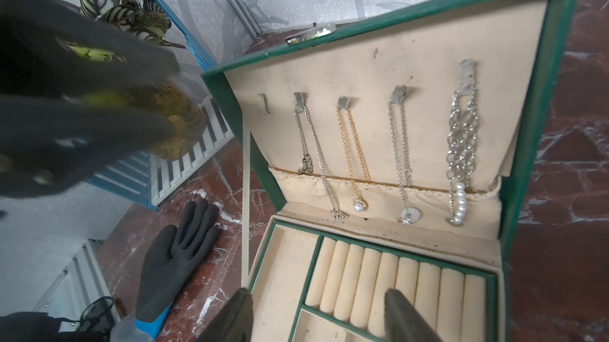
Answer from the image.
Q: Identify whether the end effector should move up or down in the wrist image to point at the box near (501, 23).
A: up
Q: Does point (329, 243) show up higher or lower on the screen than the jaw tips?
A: higher
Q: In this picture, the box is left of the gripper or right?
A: right
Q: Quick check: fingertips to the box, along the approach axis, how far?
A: 6.1 cm
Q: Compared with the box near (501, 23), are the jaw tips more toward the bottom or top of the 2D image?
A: bottom
